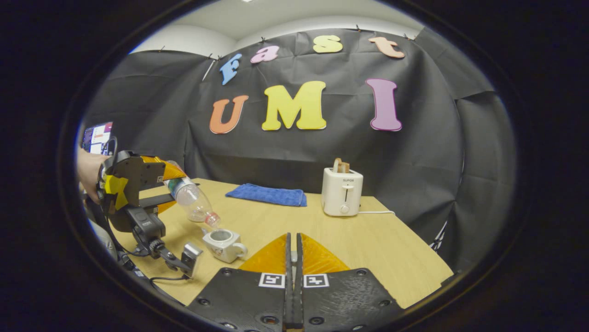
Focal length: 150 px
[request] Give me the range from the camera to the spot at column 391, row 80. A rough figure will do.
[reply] About 47 centimetres
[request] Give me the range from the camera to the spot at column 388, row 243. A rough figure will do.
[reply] About 27 centimetres
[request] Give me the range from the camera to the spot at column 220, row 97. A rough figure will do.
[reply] About 89 centimetres
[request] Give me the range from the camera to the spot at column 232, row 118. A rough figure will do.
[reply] About 84 centimetres
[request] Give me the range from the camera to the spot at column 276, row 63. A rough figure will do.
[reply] About 73 centimetres
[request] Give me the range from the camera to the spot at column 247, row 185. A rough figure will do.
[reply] About 76 centimetres
